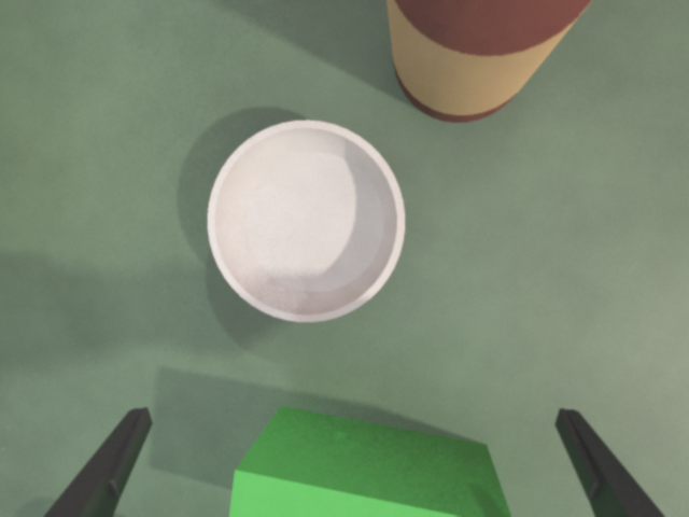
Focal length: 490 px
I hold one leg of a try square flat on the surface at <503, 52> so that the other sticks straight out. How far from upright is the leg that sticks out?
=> 90°
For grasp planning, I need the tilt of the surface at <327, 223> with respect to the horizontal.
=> 0°
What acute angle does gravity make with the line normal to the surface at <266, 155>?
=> 68°
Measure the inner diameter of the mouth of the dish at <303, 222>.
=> 2.8 inches
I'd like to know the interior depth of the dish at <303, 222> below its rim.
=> 0.8 inches
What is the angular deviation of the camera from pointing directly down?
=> 9°
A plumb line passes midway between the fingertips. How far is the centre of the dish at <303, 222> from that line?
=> 2.3 inches
